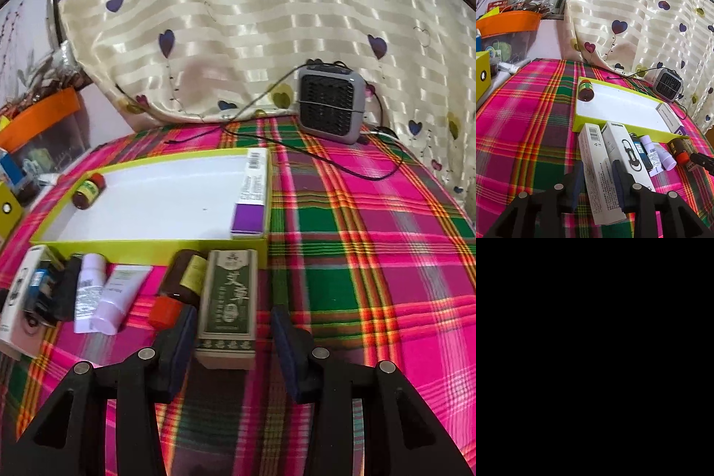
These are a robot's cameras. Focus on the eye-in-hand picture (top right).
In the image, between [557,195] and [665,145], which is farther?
[665,145]

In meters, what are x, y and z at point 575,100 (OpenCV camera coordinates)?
(-0.043, -0.040, 0.256)

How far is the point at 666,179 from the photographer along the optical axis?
160mm

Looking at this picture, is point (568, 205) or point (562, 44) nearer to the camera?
point (568, 205)

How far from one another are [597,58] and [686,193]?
49.7 cm

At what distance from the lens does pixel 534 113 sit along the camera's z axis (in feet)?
0.635

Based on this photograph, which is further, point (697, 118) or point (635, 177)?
point (697, 118)

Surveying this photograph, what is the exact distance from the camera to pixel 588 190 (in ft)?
0.379

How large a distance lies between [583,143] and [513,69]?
0.347 m

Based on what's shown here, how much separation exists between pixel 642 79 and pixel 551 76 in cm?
45.2

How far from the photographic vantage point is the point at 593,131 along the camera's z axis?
15.4cm

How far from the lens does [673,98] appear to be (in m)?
0.452

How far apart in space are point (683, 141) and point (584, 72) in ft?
1.252

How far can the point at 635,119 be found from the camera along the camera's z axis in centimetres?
26.0

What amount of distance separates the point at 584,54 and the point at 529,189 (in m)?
0.505

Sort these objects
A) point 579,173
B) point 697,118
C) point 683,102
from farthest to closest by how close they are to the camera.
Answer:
point 697,118 > point 683,102 > point 579,173

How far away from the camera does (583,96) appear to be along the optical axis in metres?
0.249

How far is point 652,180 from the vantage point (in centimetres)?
15.4

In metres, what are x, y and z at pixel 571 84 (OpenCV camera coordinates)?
(-0.063, -0.091, 0.306)

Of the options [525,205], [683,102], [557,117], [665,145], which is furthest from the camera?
[683,102]

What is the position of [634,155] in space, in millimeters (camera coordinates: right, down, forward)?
(44, 40, 126)

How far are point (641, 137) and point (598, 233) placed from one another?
0.160 metres

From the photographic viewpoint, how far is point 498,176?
0.098m
